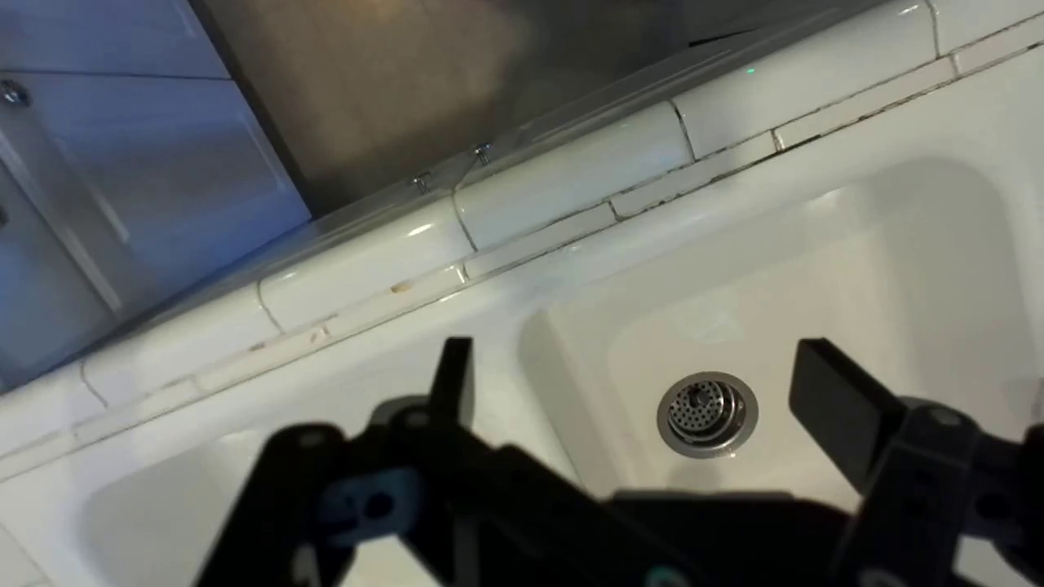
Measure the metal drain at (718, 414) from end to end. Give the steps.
Actual size ≈ 11.4 cm
Opposite edges: (656, 414), (757, 414)
Size in the image = 757 − 656 = 101 px
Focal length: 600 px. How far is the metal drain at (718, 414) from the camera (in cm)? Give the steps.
Distance = focal length × actual size ÷ size in the image = 600 × 11.4 ÷ 101 = 67.7 cm
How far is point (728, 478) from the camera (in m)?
0.702
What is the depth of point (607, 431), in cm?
67.1
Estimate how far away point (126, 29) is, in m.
0.737
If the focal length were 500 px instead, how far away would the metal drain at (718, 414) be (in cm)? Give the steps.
Distance = focal length × actual size ÷ size in the image = 500 × 11.4 ÷ 101 = 56.4 cm
